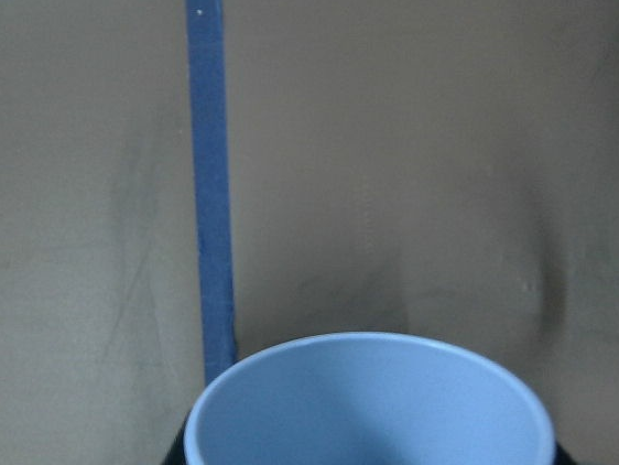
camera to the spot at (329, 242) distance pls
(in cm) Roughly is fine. Approximately 15 centimeters
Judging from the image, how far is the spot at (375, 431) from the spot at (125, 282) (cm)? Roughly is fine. Approximately 9 centimeters
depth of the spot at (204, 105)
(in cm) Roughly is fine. Approximately 15 centimeters
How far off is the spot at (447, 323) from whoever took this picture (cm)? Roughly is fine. Approximately 16 centimeters
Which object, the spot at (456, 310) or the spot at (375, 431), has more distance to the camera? The spot at (456, 310)
